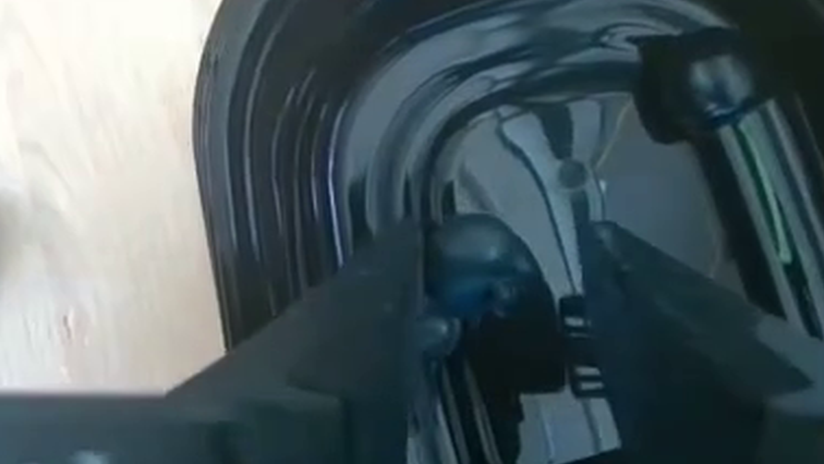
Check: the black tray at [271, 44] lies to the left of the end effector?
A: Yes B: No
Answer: A
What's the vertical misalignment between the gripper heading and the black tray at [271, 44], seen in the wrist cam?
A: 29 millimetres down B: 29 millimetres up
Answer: B
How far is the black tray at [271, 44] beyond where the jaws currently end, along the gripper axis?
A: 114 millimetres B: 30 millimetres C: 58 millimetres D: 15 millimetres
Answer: B
